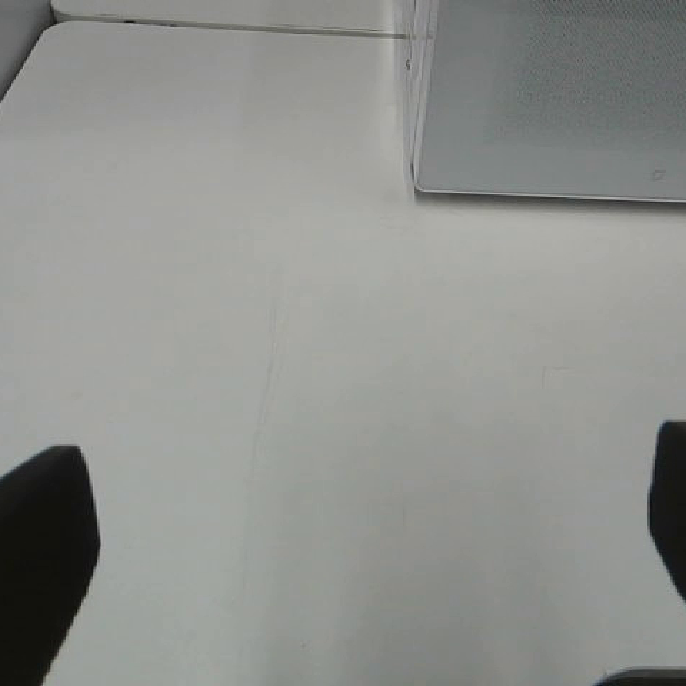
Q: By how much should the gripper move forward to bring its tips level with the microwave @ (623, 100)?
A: 39.4 centimeters.
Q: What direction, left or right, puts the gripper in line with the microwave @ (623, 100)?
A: Right.
